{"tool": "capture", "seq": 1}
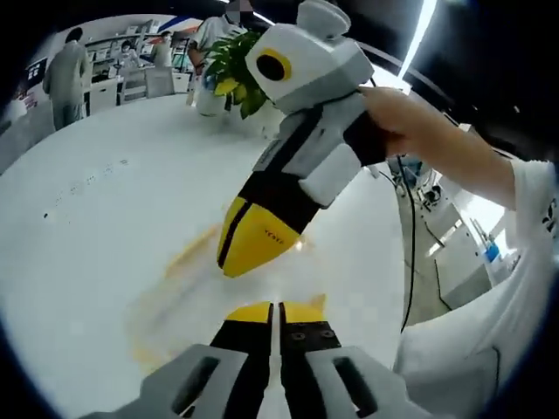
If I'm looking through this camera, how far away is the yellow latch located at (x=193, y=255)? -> Looks like 21.1 cm.
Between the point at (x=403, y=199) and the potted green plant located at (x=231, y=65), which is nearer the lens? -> Looks like the potted green plant located at (x=231, y=65).
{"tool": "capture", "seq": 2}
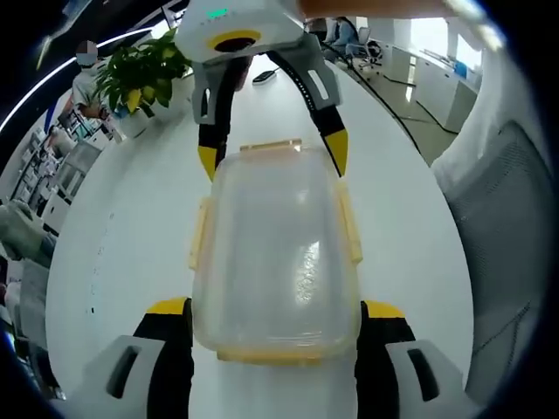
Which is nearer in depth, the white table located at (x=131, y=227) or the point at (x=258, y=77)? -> That's the white table located at (x=131, y=227).
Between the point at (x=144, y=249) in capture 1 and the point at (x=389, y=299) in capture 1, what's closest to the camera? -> That would be the point at (x=144, y=249) in capture 1.
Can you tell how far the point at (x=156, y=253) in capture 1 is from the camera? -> 19.0 cm.
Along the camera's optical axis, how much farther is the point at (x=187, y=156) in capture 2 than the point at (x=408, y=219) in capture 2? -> 13.9 cm more distance.
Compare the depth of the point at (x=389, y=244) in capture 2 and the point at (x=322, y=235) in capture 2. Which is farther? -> That would be the point at (x=389, y=244) in capture 2.
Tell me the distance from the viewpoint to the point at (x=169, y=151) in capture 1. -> I'd say 34.4 cm.
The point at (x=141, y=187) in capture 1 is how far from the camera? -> It's 24.8 cm away.
